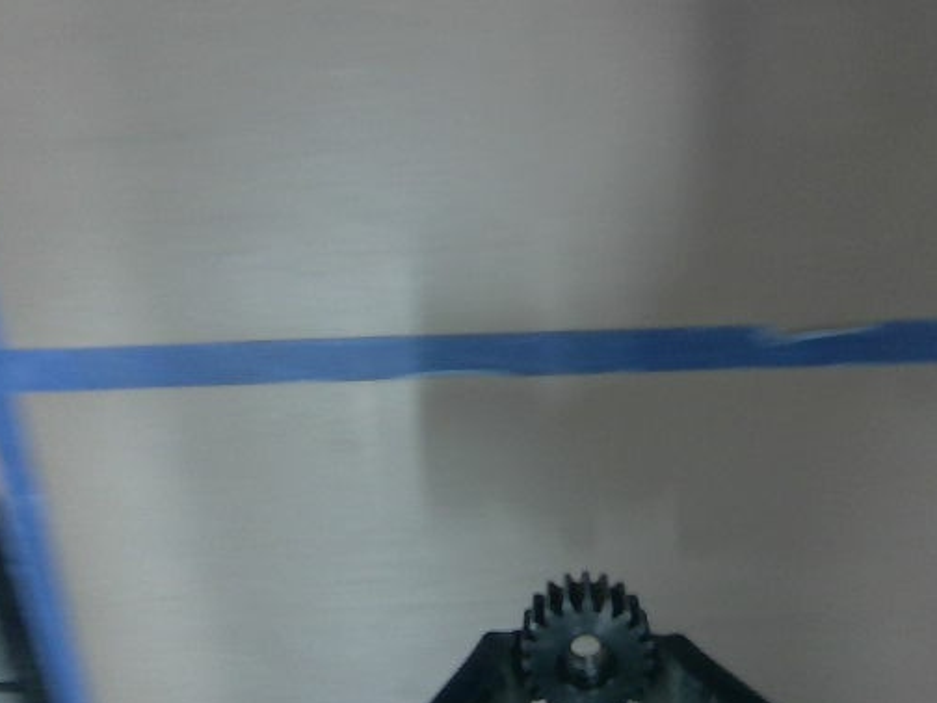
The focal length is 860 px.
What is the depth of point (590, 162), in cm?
18.2
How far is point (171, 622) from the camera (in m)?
0.214
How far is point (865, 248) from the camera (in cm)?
18.4
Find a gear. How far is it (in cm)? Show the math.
Pixel: (586, 631)
Endpoints: (523, 663), (648, 631)
Apparent size = √((648 - 523)² + (663 - 631)²) = 129 px
Actual size ≈ 2.1 cm
Distance = focal length · actual size / apparent size = 860 · 2.1 / 129 = 14.0 cm
